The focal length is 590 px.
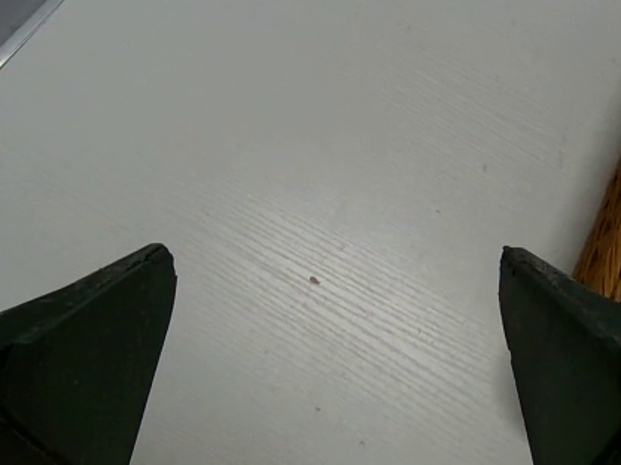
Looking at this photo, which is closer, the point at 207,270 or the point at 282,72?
the point at 207,270

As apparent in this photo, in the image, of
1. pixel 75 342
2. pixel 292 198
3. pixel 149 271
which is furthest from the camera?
pixel 292 198

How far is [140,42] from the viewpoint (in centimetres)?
41.6

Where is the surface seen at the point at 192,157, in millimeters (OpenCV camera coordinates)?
(-79, -51, 399)

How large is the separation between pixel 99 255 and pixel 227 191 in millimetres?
89

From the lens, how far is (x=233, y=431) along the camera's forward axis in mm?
359

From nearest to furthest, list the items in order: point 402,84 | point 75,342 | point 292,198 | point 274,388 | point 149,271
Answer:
point 75,342
point 149,271
point 274,388
point 292,198
point 402,84

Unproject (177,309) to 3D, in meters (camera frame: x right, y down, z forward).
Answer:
(-0.081, 0.047, 0.373)

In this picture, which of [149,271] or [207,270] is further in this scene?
[207,270]

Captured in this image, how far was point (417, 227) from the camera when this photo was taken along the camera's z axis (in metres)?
0.41

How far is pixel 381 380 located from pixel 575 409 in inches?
11.32

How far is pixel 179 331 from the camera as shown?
1.213 feet

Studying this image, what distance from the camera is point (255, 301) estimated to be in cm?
37.9

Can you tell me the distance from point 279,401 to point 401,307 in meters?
0.10

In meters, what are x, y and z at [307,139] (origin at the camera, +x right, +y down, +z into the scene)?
(-0.002, -0.066, 0.412)

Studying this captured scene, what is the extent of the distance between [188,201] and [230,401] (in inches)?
5.07

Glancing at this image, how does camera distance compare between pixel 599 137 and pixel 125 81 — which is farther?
pixel 599 137

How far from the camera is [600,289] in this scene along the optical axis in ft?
1.15

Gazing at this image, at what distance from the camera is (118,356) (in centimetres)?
12.0

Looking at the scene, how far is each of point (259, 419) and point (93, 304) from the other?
27.2 cm

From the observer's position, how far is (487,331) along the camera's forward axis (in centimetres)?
39.2

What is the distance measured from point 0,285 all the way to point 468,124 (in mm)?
331

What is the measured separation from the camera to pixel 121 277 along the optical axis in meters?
0.12
